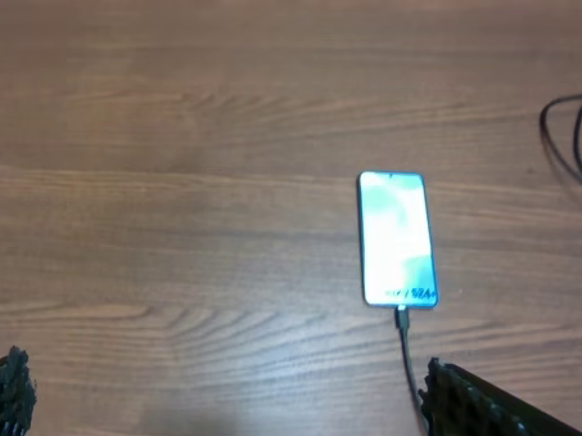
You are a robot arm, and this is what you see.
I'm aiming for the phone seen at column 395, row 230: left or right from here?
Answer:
Right
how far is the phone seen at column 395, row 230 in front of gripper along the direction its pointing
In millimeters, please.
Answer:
348 mm
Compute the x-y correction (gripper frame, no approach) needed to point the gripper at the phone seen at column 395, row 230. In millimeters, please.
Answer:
Right: 181 mm, then down: 131 mm
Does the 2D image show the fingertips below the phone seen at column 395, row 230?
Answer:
Yes
